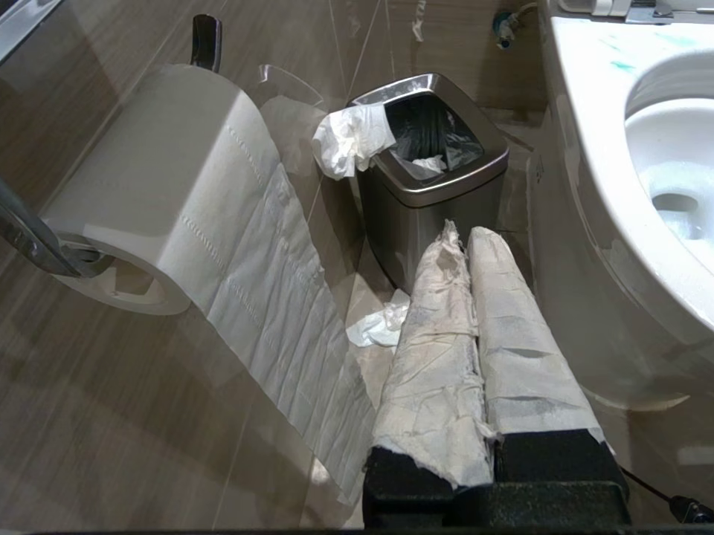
Someone told to hand over the right one of the toilet paper roll and the tissue, as seen in this photo, gives the toilet paper roll. Was that wrong?
yes

To turn away from the toilet paper roll, should the wrist camera pan right or left?
right

Pulled directly away from the camera, would the toilet paper roll lead the way ahead of the tissue?
no

Would the tissue need a longer hook than the toilet paper roll to pull it in to the camera?
yes

